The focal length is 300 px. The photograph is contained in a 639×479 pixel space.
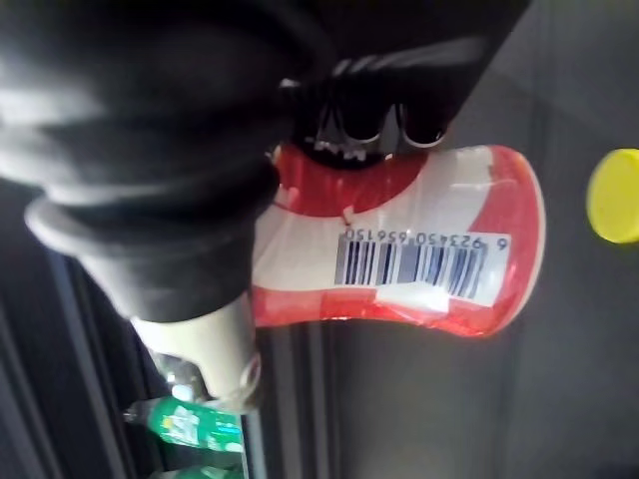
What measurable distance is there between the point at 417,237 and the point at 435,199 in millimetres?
12

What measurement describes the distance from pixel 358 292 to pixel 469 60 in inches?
2.59

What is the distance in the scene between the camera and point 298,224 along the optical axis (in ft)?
0.298

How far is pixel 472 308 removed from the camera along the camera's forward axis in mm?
91

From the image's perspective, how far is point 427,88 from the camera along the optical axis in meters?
0.077

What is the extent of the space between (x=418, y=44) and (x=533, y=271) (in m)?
0.068

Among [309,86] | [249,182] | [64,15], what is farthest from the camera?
[309,86]

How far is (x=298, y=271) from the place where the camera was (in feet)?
0.302

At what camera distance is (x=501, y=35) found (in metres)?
0.063

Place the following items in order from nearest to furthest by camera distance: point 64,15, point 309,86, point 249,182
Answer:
point 64,15, point 249,182, point 309,86

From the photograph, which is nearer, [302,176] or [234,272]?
[234,272]

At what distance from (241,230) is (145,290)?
2.4 cm

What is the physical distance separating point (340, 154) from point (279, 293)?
0.049 m

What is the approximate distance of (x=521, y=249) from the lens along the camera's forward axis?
8.6 cm

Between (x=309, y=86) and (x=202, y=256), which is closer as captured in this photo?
(x=202, y=256)

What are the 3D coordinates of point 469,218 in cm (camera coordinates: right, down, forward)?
(4.6, -1.0, 8.8)

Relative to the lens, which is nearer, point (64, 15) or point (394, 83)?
point (64, 15)

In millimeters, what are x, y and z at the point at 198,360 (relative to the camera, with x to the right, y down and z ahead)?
(-29, 28, 77)

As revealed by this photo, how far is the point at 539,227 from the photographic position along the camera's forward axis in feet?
0.281

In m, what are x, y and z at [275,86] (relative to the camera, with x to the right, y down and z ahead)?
(-0.007, -0.030, 0.054)

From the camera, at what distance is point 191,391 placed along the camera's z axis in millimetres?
81

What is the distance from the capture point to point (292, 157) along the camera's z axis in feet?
0.303

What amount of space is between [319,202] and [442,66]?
4.5 centimetres
